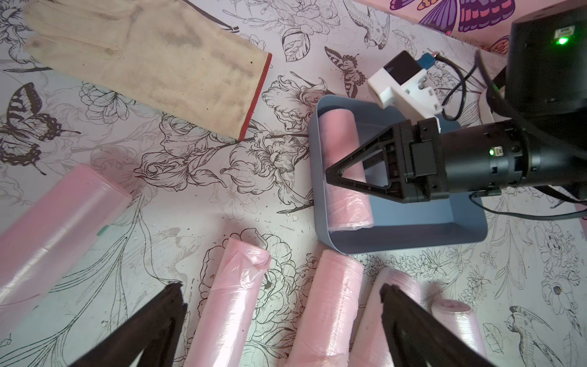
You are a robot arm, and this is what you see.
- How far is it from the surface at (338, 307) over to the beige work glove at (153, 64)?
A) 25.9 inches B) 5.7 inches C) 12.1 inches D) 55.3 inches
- C)
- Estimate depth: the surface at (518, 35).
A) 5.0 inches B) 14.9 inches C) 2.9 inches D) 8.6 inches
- A)
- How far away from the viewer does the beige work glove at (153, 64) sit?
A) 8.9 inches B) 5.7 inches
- A)
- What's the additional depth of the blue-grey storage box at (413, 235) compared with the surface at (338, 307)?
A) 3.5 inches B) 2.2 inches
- A)
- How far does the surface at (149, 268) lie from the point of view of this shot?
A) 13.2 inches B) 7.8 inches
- B)
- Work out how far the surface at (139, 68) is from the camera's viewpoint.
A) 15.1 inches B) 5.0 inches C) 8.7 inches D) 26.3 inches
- C)
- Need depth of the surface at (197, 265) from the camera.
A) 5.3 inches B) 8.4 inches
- B)
